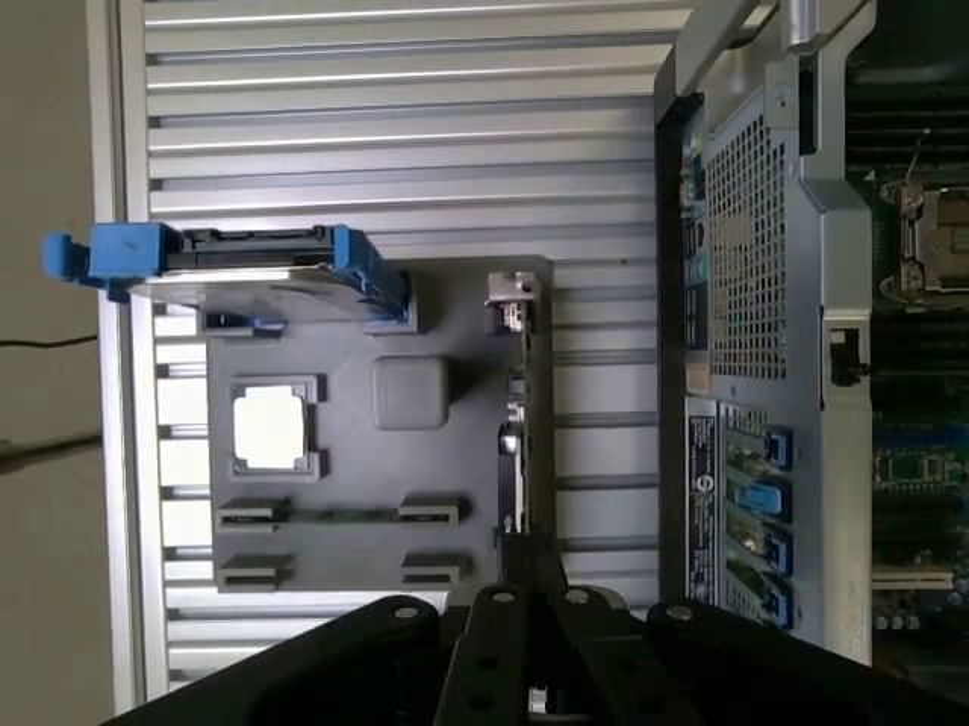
The grey block @ 412,401 sits 23.3 centimeters from the camera.
The width across the grey block @ 412,401 works out to 2.9 centimeters.
